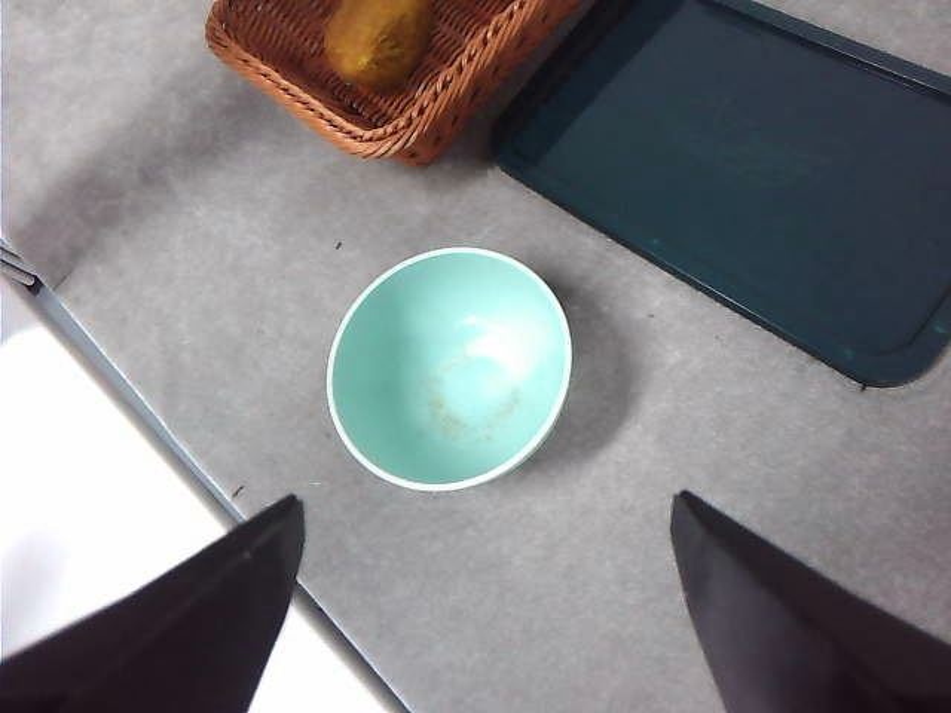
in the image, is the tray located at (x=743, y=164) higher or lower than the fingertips higher
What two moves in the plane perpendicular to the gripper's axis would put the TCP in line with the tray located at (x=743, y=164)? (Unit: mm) right by 137 millimetres; up by 37 millimetres
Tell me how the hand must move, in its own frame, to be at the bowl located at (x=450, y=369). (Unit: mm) left by 21 millimetres; down by 69 millimetres; forward by 238 millimetres
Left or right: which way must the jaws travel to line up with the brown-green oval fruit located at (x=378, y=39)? left
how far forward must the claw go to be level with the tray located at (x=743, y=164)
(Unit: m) 0.270 metres
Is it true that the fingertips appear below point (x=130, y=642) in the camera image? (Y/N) N
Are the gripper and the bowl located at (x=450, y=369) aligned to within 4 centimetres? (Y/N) N
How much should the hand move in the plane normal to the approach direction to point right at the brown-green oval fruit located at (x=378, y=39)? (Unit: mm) left by 66 millimetres; up by 103 millimetres
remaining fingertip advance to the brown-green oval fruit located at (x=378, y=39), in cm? 34.6 centimetres
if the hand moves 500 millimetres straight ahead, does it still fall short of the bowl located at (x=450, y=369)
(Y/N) N
